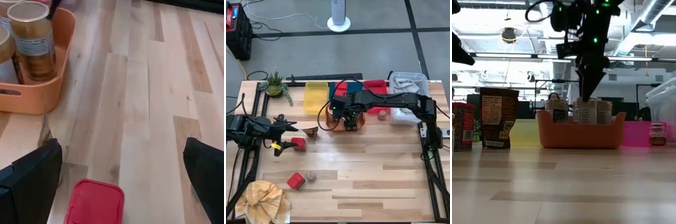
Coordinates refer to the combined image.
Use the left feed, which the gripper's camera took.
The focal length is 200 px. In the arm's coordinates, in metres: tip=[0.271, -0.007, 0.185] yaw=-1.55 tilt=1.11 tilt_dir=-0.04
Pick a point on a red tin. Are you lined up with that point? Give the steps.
Red tin: pixel (94, 202)
Where the gripper would land, going straight down: (103, 207)
Error right in the image ≈ -0.007 m
Error up in the image ≈ 0.004 m
Image right, in the arm's axes = (cos(yaw), sin(yaw)) = (cos(-1.55), sin(-1.55)) = (0.021, -1.000)
Image up, in the arm's axes = (-sin(yaw), cos(yaw)) = (1.000, 0.021)
Move = error right × image right + error up × image up = -0.007 × (0.021, -1.000) + 0.004 × (1.000, 0.021) = (0.004, 0.007) m
Target = tip + move = (0.271, -0.007) + (0.004, 0.007) = (0.275, 0.000) m
Distance to move = √(0.004² + 0.007²) = 0.008 m
Lined up (within 0.02 m)? 0.008 < 0.02, so yes
